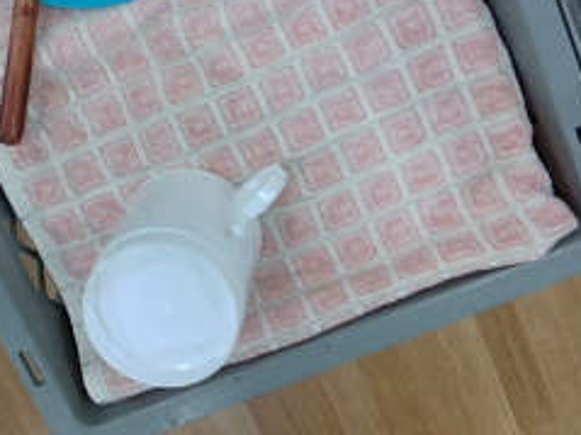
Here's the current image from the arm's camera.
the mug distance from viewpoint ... 30.1 cm.
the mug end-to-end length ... 10.3 cm.
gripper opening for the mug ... 6.2 cm.
